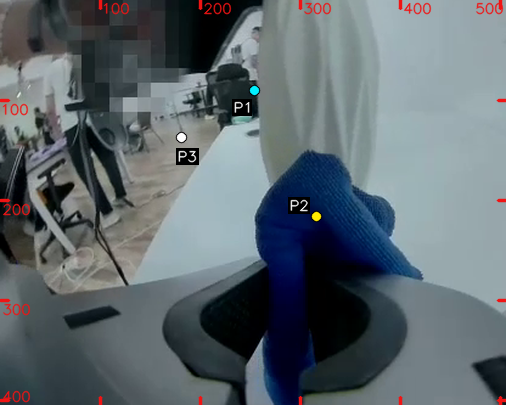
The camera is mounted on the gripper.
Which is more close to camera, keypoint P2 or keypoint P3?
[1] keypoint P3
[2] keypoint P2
2
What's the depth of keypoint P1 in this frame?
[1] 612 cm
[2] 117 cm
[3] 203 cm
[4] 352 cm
3
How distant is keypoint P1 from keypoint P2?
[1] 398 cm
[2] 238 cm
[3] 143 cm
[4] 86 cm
2
